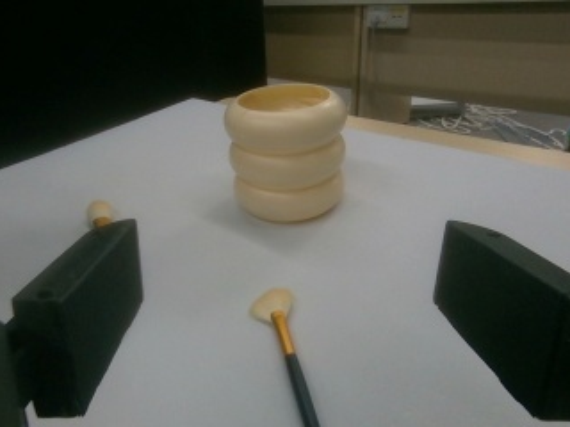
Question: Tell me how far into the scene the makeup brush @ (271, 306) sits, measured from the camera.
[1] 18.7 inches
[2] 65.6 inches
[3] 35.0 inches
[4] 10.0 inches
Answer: 4

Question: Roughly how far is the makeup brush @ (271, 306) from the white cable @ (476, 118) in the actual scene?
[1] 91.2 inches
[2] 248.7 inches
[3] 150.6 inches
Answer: 1

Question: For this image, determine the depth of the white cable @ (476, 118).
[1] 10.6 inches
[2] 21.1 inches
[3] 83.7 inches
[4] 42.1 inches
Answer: 3

